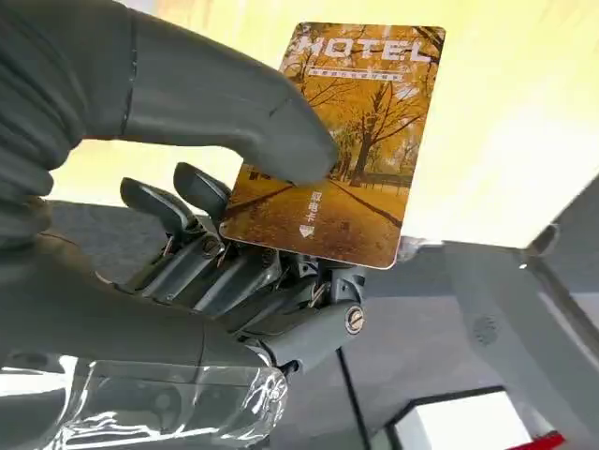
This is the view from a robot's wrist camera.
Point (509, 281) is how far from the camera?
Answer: 128.7 centimetres
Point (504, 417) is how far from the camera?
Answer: 316.5 centimetres
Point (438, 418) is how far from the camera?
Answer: 306.5 centimetres
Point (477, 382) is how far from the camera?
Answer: 327.3 centimetres
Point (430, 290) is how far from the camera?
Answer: 207.1 centimetres
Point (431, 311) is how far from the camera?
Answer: 224.8 centimetres
